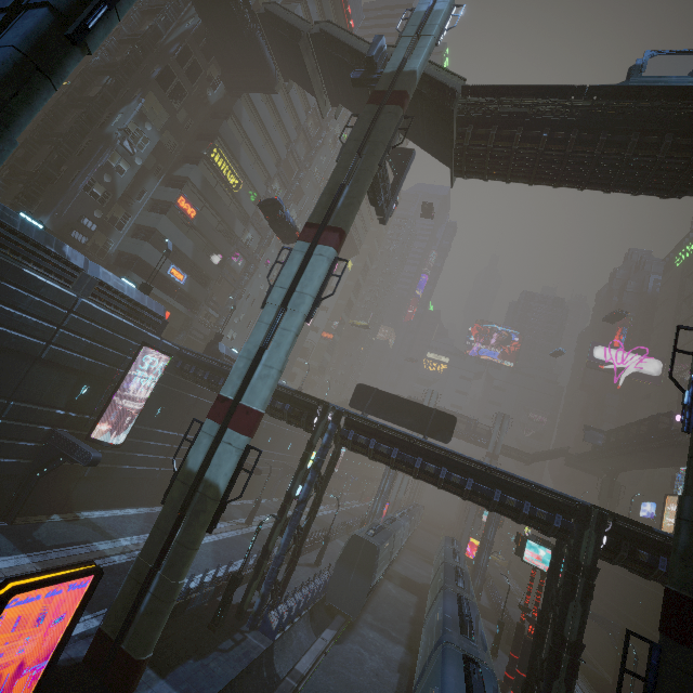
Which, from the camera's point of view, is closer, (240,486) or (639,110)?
(639,110)

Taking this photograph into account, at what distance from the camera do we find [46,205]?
26219 millimetres

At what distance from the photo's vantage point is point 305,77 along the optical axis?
2881cm

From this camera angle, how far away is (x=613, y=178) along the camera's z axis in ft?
59.3

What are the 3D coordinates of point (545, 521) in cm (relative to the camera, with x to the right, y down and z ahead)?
(939, 826, 1638)

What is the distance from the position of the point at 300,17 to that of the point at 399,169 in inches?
566

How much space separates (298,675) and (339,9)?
219 feet

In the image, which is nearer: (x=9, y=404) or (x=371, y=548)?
(x=9, y=404)

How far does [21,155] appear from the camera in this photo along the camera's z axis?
1190 inches

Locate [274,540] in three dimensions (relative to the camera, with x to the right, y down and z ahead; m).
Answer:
(-3.95, 10.66, 19.00)

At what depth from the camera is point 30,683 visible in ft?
28.6

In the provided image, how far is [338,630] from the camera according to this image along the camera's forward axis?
72.4 ft

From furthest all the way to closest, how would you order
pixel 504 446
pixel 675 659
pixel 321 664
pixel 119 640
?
pixel 504 446 → pixel 321 664 → pixel 119 640 → pixel 675 659

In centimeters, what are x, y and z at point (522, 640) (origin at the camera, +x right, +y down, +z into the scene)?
(1185, 1979, 2333)

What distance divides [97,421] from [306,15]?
4929 centimetres

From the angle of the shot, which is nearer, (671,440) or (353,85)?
(353,85)

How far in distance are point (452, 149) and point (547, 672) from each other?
26490 mm

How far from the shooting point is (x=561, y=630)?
577 inches

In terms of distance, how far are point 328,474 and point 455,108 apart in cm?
2260

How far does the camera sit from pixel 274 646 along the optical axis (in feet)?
57.9

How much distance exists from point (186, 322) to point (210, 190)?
14.3 metres

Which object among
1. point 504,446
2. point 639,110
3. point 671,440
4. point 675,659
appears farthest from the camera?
point 504,446

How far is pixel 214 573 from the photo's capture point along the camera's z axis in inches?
793
